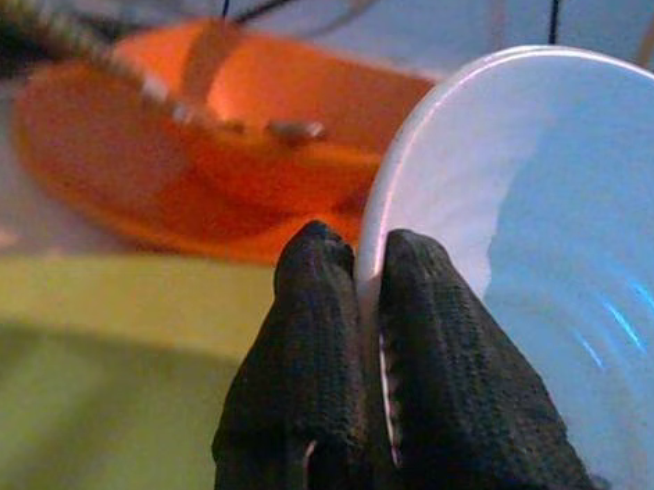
[request] Depth difference? point (607, 385) vs. point (408, 267). Use a full sentence.
[reply] The depth offset of point (607, 385) relative to point (408, 267) is 0.09 metres.
[request] please estimate depth for point (492, 269)
Use a full sentence.
[reply] The estimated depth of point (492, 269) from the camera is 0.16 metres.
[request] camera to point (415, 251) distance pls
Use a full sentence.
[reply] The distance from the camera to point (415, 251) is 0.08 metres.
[request] Check which of point (633, 31) and point (389, 404) is farther from the camera. Use a full sentence.
[reply] Of point (633, 31) and point (389, 404), the one with the larger depth is point (633, 31).
[request] what depth is point (340, 278) at
Use a full sentence.
[reply] The distance between the camera and point (340, 278) comes out to 0.08 metres.
